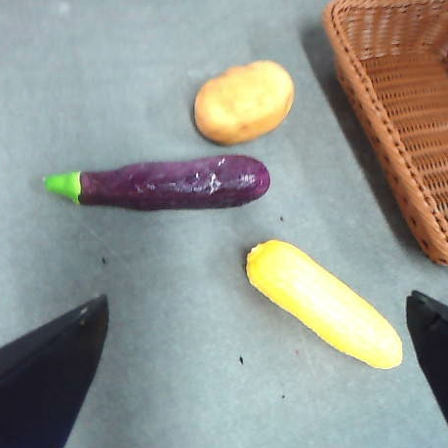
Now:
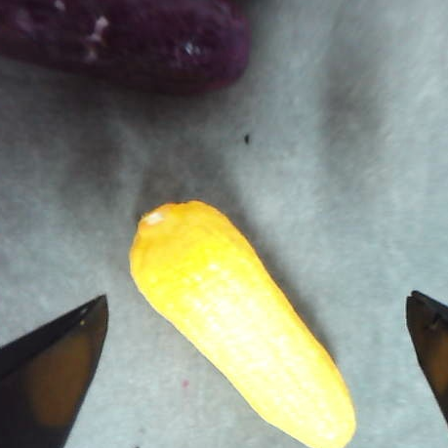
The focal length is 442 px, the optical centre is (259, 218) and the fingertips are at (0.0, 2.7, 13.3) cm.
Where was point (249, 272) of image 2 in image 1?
[314, 268]
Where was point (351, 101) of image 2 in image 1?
[324, 190]
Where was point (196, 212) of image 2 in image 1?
[273, 242]
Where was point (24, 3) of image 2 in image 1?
[185, 178]
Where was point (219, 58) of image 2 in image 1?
[259, 179]
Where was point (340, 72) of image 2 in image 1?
[313, 179]
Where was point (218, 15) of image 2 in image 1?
[254, 165]
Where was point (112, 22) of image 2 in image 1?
[217, 175]
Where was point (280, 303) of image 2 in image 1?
[338, 283]
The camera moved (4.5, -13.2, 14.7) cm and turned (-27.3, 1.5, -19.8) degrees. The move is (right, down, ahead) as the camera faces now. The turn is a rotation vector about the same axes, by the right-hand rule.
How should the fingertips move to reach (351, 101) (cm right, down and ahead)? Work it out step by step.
In image 1: (324, 190)
Lens distortion: small
Corrected for the turn = (324, 190) rotated by (27.3, -1.5, 19.8) degrees = (367, -14)
Disparity in y = -14 − 101 = -115 px
Pixels from centre = -14 − 218 = -232 px
Depth = (focal length × move down − pixels from centre × move ahead) / disparity = (442 × (-13.2) − (-232) × 14.7) / (-115) = (-5834.4 − (-3410.4)) / (-115) = -2424 / (-115) = 21.1 cm
Right of the camera = (x − centre x) × depth / focal length = (351 − 259) × 21.1 / 442 = 4.4 cm
Down from the camera = (y − centre y) × depth / focal length = (101 − 218) × 21.1 / 442 = -5.6 cm
From the fingertips = (right, down, depth) − fingertips = (4.4, -5.6, 21.1) − (0.0, 2.7, 13.3) = (4.4, -8.3, 7.8) cm
Between the fingers? no
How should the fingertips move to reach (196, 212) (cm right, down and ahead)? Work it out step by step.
In image 1: (273, 242)
Lens distortion: small
Corrected for the turn = (273, 242) rotated by (27.3, -1.5, 19.8) degrees = (291, 26)
Disparity in y = 26 − 212 = -186 px
Pixels from centre = 26 − 218 = -192 px
Depth = (focal length × move down − pixels from centre × move ahead) / disparity = (442 × (-13.2) − (-192) × 14.7) / (-186) = (-5834.4 − (-2822.4)) / (-186) = -3012 / (-186) = 16.2 cm
Right of the camera = (x − centre x) × depth / focal length = (196 − 259) × 16.2 / 442 = -2.3 cm
Down from the camera = (y − centre y) × depth / focal length = (212 − 218) × 16.2 / 442 = -0.2 cm
From the fingertips = (right, down, depth) − fingertips = (-2.3, -0.2, 16.2) − (0.0, 2.7, 13.3) = (-2.3, -2.9, 2.9) cm
Between the fingers? no
